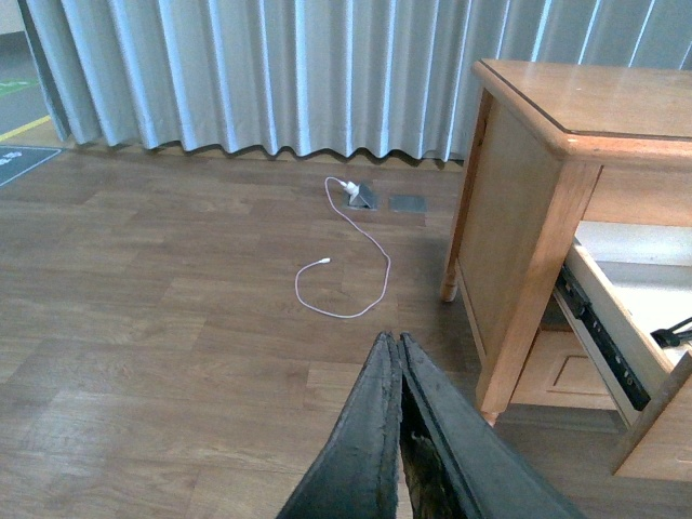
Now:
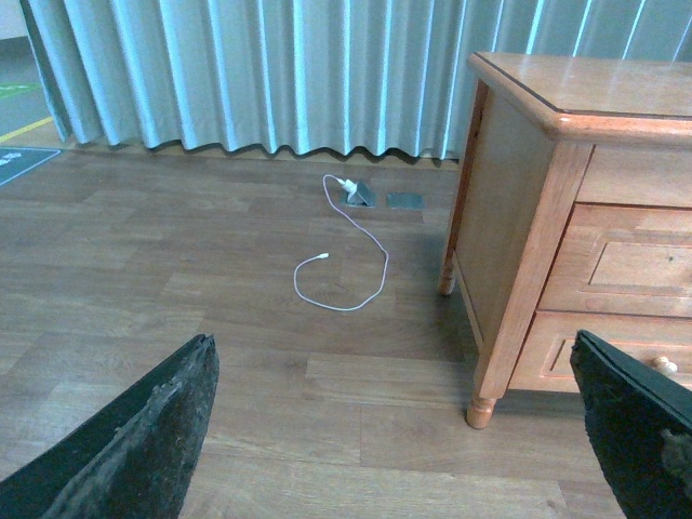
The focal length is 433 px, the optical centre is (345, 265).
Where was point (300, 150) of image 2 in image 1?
[301, 152]
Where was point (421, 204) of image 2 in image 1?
[423, 207]
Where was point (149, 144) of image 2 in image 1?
[148, 145]
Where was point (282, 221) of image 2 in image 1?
[284, 224]
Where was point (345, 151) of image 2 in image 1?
[347, 153]
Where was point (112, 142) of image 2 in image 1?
[111, 142]
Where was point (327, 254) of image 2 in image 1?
[328, 259]
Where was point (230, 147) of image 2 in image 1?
[231, 148]
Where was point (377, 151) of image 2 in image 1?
[380, 153]
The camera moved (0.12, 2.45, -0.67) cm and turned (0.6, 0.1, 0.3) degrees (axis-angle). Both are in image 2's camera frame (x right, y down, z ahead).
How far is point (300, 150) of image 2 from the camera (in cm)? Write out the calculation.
Same point in image 1: (301, 152)
Lens distortion: small
Without the rotation = (301, 152) rotated by (-0.6, -0.1, -0.3) degrees = (300, 157)
Shift in y = 157 - 150 = 7 px, too small to triangulate
Depth by eye: about 171.1 cm
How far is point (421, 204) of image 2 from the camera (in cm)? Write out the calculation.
Same point in image 1: (423, 207)
Lens distortion: small
Without the rotation = (423, 207) rotated by (-0.6, -0.1, -0.3) degrees = (422, 211)
Shift in y = 211 - 204 = 7 px, too small to triangulate
Depth by eye: about 142.0 cm
